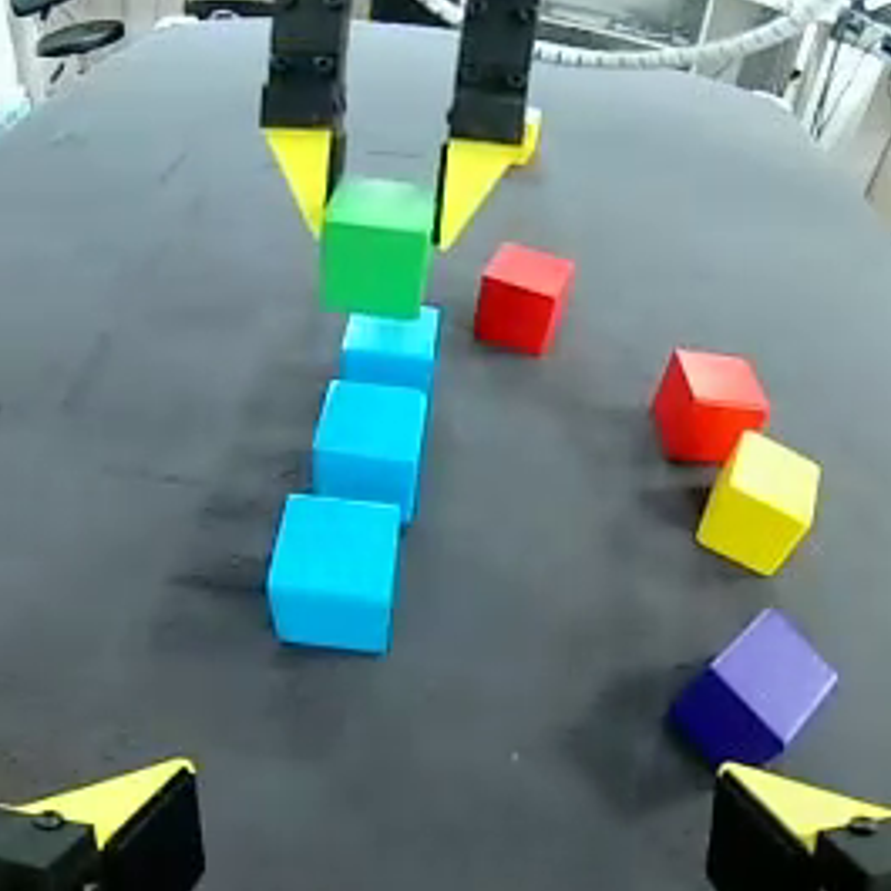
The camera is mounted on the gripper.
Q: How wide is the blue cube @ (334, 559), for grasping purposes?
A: 3.2 centimetres
